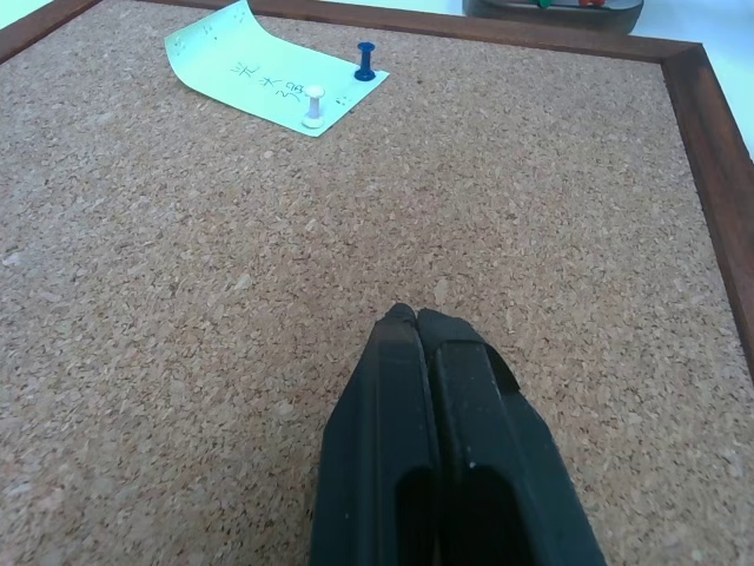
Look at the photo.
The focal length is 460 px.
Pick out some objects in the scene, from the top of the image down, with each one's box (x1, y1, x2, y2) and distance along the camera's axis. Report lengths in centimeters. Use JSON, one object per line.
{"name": "green paper note", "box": [165, 0, 388, 137], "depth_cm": 18.6}
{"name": "cork board", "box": [0, 1, 754, 565], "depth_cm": 11.4}
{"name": "blue push pin", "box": [355, 42, 376, 81], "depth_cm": 17.7}
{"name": "white push pin", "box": [303, 85, 325, 129], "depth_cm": 15.7}

